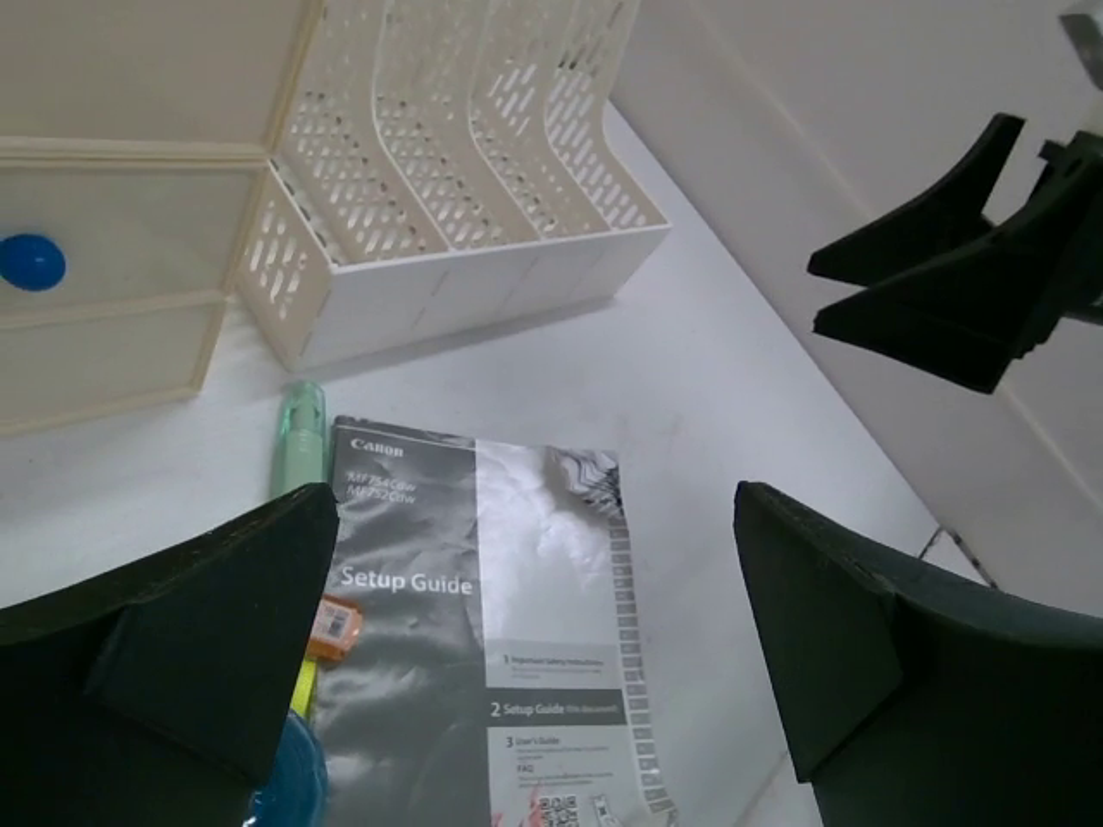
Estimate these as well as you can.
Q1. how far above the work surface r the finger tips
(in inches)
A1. 8.7 inches

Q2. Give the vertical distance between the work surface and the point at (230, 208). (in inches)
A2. 5.3 inches

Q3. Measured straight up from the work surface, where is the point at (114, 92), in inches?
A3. 7.2 inches

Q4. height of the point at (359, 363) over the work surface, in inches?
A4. 0.0 inches

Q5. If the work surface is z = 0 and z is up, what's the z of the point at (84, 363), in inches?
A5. 1.7 inches

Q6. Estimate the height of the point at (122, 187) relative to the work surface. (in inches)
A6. 5.7 inches

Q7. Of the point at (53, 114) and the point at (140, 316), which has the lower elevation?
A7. The point at (140, 316)

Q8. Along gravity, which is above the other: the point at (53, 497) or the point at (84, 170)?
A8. The point at (84, 170)

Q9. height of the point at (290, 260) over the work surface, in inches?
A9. 2.3 inches

